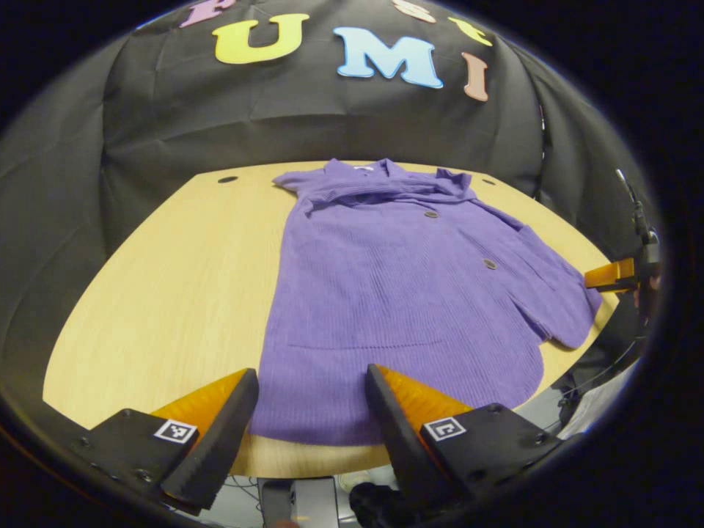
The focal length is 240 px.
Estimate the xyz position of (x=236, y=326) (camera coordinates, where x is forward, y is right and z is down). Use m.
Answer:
(0.197, -0.109, 0.069)

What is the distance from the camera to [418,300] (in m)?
0.242

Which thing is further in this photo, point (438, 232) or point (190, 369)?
point (438, 232)

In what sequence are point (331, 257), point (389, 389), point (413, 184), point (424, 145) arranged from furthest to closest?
1. point (424, 145)
2. point (413, 184)
3. point (331, 257)
4. point (389, 389)

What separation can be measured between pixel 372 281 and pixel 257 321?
0.132 metres

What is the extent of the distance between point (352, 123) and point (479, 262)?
0.681 metres

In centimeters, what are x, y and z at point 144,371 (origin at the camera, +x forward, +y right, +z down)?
(13.1, -18.8, 11.6)

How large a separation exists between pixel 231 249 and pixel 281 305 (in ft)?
0.467

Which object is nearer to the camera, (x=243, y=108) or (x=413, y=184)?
(x=413, y=184)

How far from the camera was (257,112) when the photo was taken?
581mm

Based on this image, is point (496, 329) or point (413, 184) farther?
point (413, 184)

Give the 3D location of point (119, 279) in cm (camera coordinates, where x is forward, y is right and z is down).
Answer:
(21.7, -33.8, 2.4)

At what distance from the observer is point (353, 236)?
0.339 meters

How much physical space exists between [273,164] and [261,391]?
78.4cm

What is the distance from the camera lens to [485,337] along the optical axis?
0.201m

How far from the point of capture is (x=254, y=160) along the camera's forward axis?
2.317 feet

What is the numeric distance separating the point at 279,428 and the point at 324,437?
32 millimetres

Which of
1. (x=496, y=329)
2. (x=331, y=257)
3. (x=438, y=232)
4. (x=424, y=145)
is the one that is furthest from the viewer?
(x=424, y=145)

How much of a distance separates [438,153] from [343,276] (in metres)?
0.854

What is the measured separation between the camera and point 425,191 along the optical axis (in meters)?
0.468

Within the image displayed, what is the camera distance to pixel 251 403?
0.118m

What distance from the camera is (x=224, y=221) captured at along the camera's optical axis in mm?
367

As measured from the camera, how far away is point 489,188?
0.702 m
